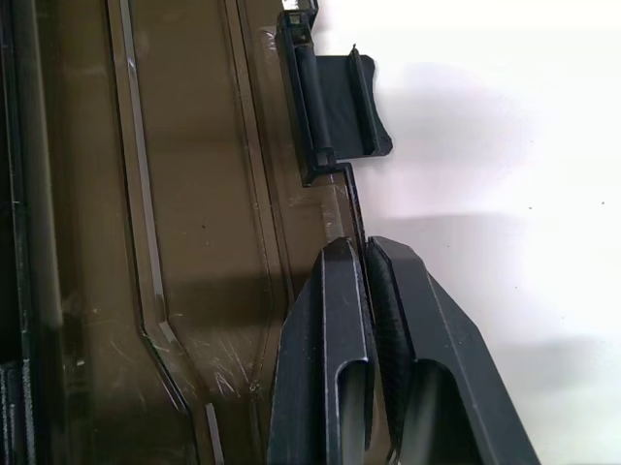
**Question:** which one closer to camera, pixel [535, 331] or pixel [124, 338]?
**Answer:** pixel [124, 338]

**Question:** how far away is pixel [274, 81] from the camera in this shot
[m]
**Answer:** 0.115

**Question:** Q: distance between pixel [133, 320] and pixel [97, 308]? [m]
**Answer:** 0.009

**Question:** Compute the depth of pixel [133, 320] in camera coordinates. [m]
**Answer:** 0.095

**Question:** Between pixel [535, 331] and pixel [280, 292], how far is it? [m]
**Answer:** 0.080

